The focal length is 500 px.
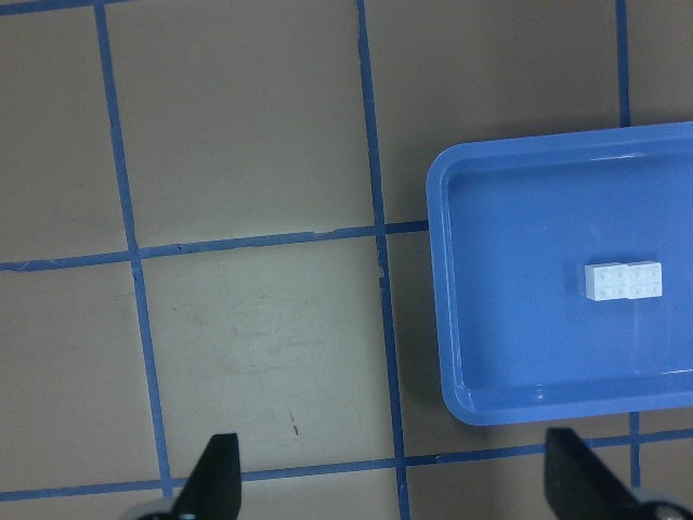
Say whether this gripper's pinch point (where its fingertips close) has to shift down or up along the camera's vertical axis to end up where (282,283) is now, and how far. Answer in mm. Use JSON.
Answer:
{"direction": "up", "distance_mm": 37}

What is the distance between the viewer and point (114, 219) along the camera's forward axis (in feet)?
1.600

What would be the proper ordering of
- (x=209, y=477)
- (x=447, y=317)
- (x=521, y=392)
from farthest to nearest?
(x=521, y=392) > (x=447, y=317) > (x=209, y=477)

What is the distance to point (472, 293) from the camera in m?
0.494

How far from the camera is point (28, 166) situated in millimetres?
482

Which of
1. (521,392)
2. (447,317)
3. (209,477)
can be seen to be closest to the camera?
(209,477)

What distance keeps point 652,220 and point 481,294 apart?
0.179 meters

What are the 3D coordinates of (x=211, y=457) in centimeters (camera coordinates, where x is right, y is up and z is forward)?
(-3.5, -5.0, 12.9)

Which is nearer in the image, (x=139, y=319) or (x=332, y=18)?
(x=332, y=18)

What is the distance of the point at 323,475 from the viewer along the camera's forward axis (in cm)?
51.7

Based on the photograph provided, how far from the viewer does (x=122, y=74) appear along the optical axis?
18.62 inches

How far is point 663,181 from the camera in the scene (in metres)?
0.482

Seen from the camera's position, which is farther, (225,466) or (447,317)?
(447,317)

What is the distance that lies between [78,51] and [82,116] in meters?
0.060

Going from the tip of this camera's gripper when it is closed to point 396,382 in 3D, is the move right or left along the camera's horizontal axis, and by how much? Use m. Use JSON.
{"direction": "right", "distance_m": 0.035}

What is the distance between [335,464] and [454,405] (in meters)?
0.140

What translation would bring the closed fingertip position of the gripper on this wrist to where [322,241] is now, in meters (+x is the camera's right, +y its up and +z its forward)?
(-0.039, 0.078, 0.330)

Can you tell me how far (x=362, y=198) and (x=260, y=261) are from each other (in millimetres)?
117

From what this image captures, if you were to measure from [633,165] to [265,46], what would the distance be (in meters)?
0.368

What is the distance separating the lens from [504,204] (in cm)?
48.5

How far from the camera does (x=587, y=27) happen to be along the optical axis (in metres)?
0.468

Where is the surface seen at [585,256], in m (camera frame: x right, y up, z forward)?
(0.230, 0.006, 0.490)

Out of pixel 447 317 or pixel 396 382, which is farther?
pixel 396 382

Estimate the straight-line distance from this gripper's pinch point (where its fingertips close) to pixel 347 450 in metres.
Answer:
0.379

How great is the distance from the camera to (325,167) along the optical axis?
48.3 cm

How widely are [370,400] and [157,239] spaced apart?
0.868ft

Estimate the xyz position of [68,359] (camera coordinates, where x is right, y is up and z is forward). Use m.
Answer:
(-0.282, -0.097, 0.503)
